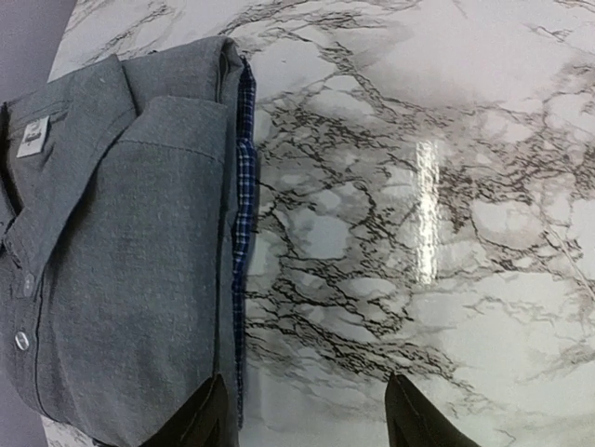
EE-frame vertical error the blue checked cloth seen at (244, 137) (cm; use signs: + is down): -6.6
remaining stroke from fingertips to the grey shirt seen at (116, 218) (cm): 4.4
hand-cam up/down offset from the tool axis to the grey shirt (cm; use signs: + is down): -4.3
